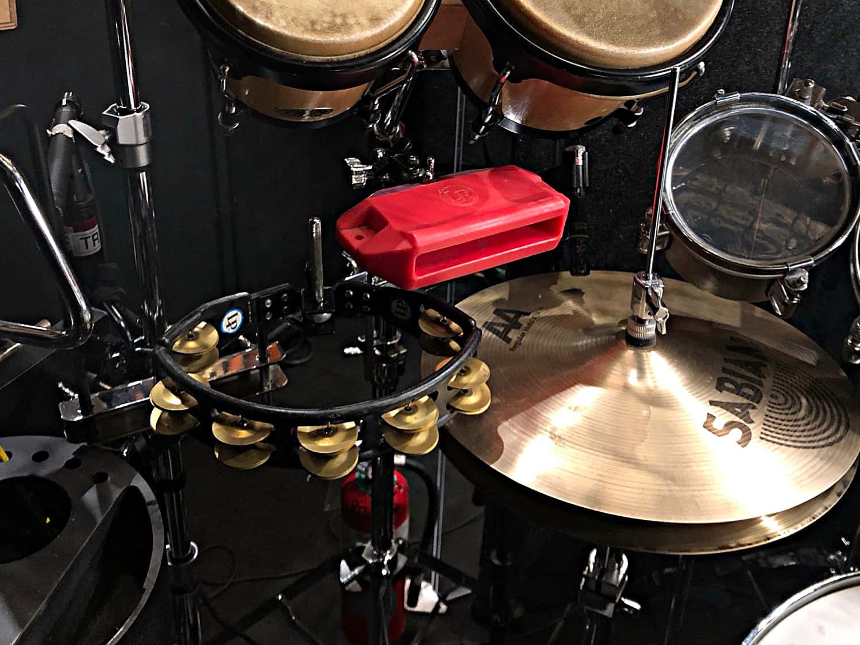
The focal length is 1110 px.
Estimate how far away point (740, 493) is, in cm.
87.1
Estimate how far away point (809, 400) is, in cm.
97.0
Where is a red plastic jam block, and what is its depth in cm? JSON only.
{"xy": [452, 225], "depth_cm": 92.0}
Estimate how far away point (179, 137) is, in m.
1.232
